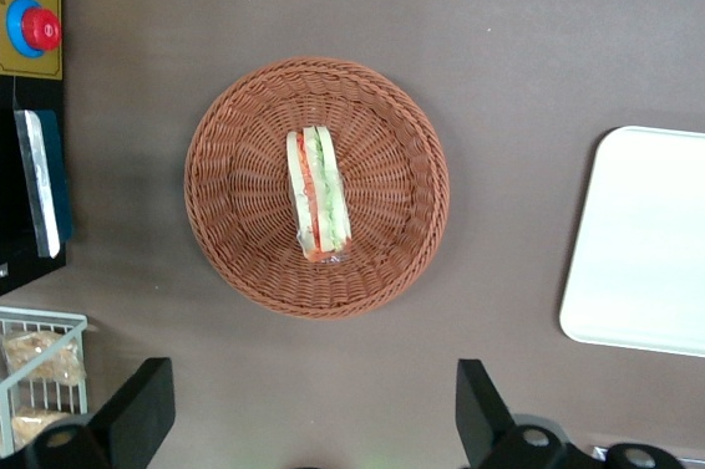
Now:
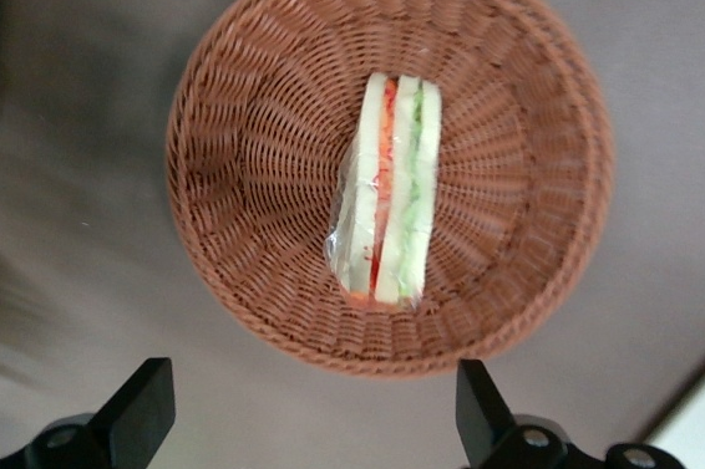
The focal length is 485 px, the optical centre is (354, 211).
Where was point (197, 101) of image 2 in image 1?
[197, 185]
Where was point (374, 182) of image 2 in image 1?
[304, 192]
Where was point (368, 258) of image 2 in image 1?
[310, 231]
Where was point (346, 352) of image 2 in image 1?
[338, 303]
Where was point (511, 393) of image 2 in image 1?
[461, 299]
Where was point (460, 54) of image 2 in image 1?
[334, 103]
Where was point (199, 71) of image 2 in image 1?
[192, 168]
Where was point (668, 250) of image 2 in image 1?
[511, 169]
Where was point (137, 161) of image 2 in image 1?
[175, 235]
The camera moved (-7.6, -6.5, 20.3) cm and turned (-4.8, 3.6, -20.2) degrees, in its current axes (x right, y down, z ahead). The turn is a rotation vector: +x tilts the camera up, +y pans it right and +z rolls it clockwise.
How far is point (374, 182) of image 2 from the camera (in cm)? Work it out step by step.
Match in image 1: (304, 192)
Lens distortion: small
With the camera's turn undone = (304, 192) rotated by (4.8, -3.6, 20.2) degrees = (290, 130)
Disparity in x = 290 − 374 = -84 px
Pixels from centre = 290 − 354 = -64 px
Depth = (focal length × move right − pixels from centre × move ahead) ÷ disparity = (485 × (-7.6) − (-64) × 20.3) ÷ (-84) = (-3686 − (-1299.2)) ÷ (-84) = -2386.8 ÷ (-84) = 28.4 cm
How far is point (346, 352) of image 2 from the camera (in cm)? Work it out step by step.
Match in image 1: (338, 303)
Lens distortion: small
With the camera's turn undone = (338, 303) rotated by (4.8, -3.6, 20.2) degrees = (285, 246)
Disparity in y = 246 − 352 = -106 px
Pixels from centre = 246 − 211 = 35 px
Depth = (focal length × move down − pixels from centre × move ahead) ÷ disparity = (485 × (-6.5) − 35 × 20.3) ÷ (-106) = (-3152.5 − 710.5) ÷ (-106) = -3863 ÷ (-106) = 36.4 cm
